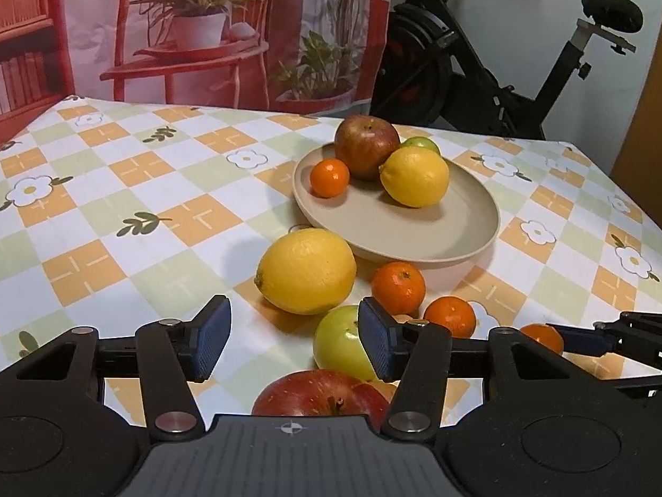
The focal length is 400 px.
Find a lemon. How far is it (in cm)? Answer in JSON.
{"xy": [306, 270], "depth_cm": 23.6}
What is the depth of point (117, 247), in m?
0.301
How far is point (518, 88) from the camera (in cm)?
130.4
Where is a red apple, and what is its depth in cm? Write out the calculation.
Position in the image: (367, 147)
Edges: (347, 168), (381, 119)
Size in pixels = sqrt((381 - 347)^2 + (168 - 119)^2) = 60 px
Actual size: about 5.9 cm
Depth = focal length * actual size / size in pixels = 400 * 5.9 / 60 = 39.3 cm
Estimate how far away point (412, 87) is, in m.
1.385
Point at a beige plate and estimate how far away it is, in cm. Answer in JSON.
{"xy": [407, 235], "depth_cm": 33.8}
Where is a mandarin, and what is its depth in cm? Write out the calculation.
Position in the image: (330, 177)
Edges: (309, 178), (350, 178)
Size in pixels = 350 - 309 = 41 px
Actual size: about 3.8 cm
Depth = focal length * actual size / size in pixels = 400 * 3.8 / 41 = 37.1 cm
